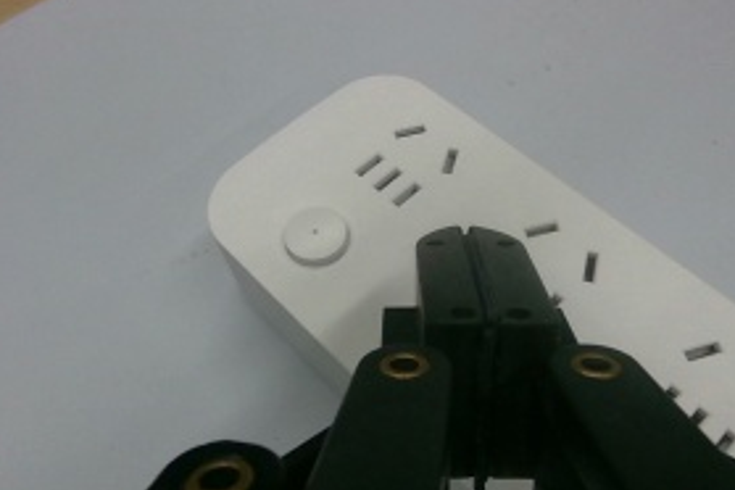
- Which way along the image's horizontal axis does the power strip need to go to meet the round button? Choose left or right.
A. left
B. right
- A. left
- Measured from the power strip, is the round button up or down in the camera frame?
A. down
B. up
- B. up
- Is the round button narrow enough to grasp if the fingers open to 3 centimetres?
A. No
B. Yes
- B. Yes
